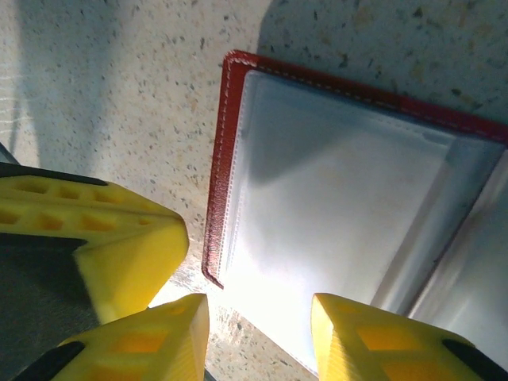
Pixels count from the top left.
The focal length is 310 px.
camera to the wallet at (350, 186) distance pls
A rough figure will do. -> 3 inches
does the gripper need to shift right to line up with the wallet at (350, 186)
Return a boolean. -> true
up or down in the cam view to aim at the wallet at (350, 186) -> up
